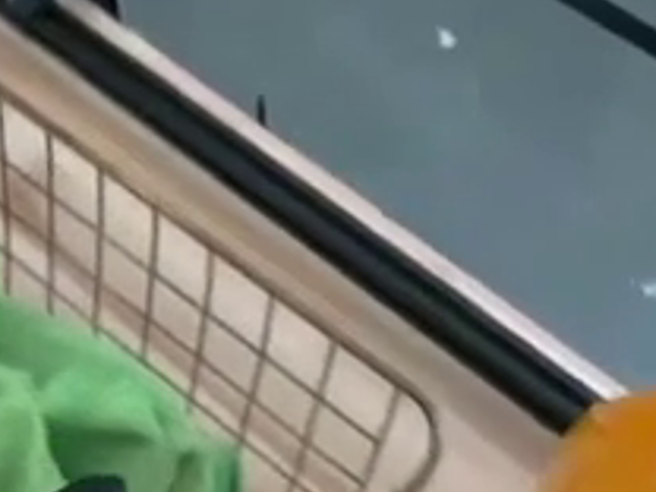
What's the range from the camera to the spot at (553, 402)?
roughly 48.2 cm
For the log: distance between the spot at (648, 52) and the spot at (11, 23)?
roughly 164.3 cm
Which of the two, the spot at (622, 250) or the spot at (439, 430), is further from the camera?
the spot at (622, 250)
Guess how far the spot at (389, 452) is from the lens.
roughly 47.2 cm
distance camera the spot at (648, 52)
roughly 202.3 cm
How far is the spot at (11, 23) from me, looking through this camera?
roughly 61.4 cm
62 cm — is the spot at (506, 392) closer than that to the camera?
yep
